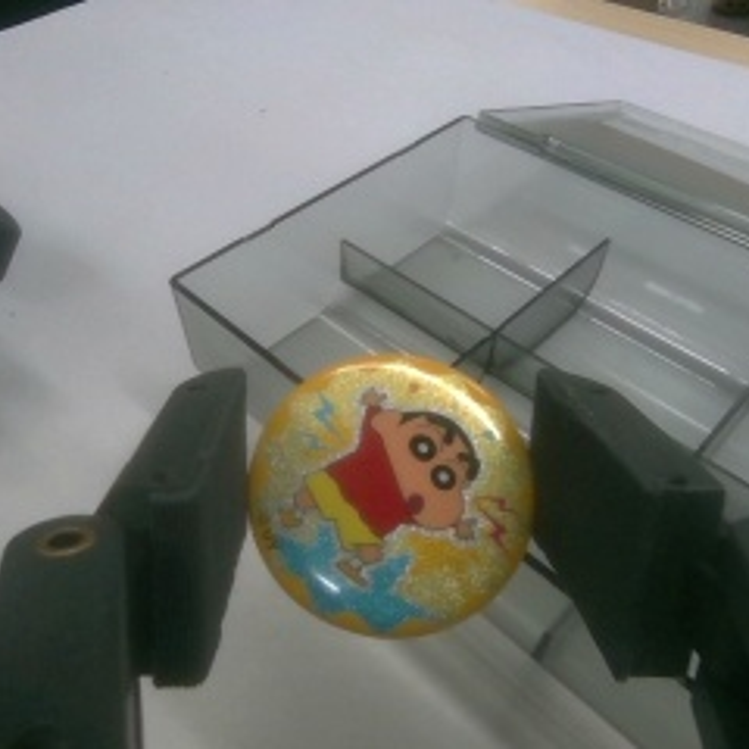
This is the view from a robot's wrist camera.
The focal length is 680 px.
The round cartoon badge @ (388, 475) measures 0.035 m across.
